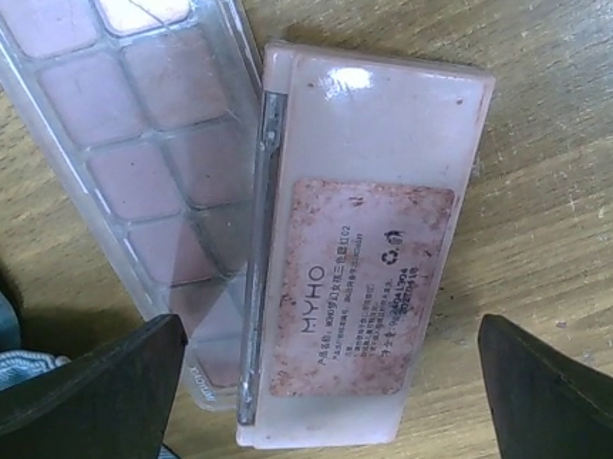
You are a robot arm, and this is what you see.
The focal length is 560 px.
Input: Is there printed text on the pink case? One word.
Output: Yes
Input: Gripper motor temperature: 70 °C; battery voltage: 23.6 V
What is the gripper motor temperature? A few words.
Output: 70 °C
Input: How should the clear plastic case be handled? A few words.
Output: Gently, without squeezing hard
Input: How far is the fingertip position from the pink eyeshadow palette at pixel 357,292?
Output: 0.024 meters
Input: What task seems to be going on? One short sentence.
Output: The gripper seems to be reaching for a flat pink case.
